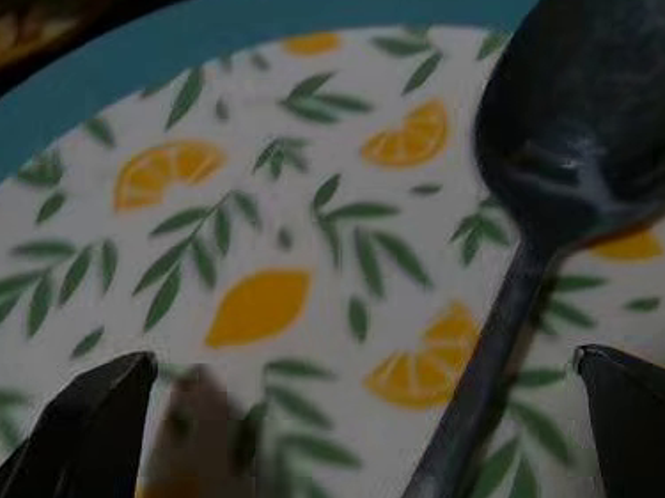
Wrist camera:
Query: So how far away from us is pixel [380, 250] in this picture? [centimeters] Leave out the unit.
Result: 13.2
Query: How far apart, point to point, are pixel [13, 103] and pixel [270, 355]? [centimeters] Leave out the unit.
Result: 8.9
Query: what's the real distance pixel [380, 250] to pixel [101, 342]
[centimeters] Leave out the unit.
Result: 5.4
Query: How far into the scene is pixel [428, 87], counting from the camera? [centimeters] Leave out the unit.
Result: 14.7
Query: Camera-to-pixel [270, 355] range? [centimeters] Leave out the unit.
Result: 12.5
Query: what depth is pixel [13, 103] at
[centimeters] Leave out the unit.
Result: 16.2
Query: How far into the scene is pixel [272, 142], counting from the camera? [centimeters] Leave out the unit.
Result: 14.7
